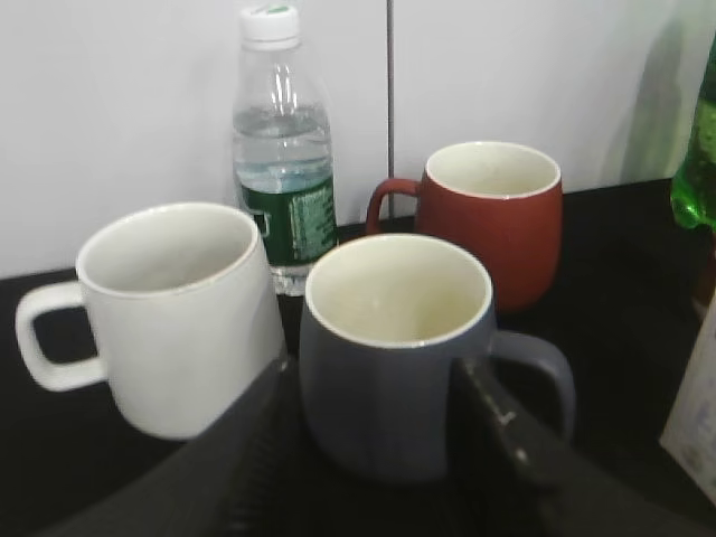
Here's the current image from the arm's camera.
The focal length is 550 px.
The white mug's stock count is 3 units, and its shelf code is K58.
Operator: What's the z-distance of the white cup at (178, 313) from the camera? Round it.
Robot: Roughly 23 cm
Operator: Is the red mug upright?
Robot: Yes, the red mug is standing upright.
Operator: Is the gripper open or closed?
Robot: It is open.
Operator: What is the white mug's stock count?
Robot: The white mug's stock count is 3 units.
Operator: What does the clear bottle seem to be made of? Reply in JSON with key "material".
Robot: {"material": "plastic"}
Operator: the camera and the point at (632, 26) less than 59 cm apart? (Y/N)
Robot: Y
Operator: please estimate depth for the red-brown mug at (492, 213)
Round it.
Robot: Roughly 29 cm
